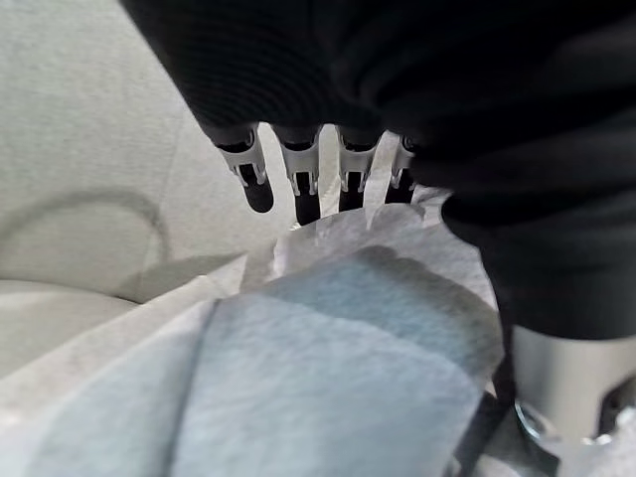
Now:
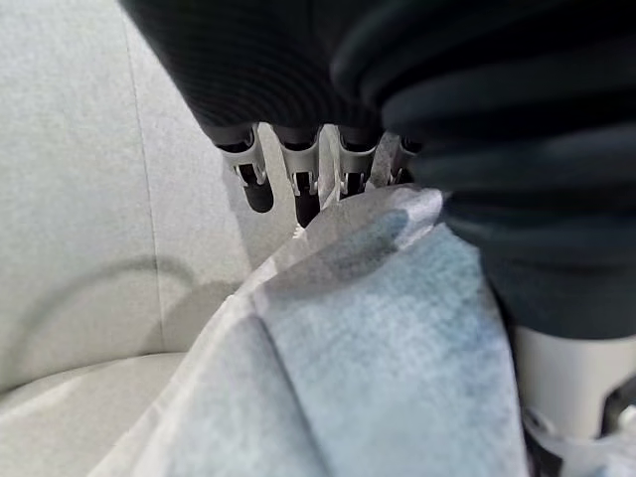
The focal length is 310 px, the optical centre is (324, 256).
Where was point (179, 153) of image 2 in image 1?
hidden
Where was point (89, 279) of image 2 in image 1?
[91, 214]
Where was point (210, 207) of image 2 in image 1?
[221, 193]
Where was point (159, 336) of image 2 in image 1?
[134, 286]
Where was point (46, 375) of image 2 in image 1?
[23, 279]
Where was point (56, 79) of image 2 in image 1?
[126, 42]
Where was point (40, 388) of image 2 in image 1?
[12, 288]
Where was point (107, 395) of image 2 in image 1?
[66, 318]
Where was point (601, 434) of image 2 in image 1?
moved
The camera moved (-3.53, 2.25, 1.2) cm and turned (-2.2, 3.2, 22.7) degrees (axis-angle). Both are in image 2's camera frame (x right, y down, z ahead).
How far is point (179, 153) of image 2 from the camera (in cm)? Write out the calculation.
In image 1: hidden, so can't triangulate
Estimated depth ≈ 29.0 cm
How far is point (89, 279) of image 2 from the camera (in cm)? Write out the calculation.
In image 1: (91, 214)
Lens distortion: small
With the camera's turn undone = (91, 214) rotated by (2.2, -3.2, -22.7) degrees = (63, 301)
Parallax in x = 63 − 89 = -26 px
Pixels from centre = 63 − 324 = -261 px
Depth = (focal length × move right − pixels from centre × move ahead) ÷ parallax = (310 × (-3.53) − (-261) × 1.2) ÷ (-26) = (-1094.3 − (-313.2)) ÷ (-26) = -781.1 ÷ (-26) = 30.0 cm
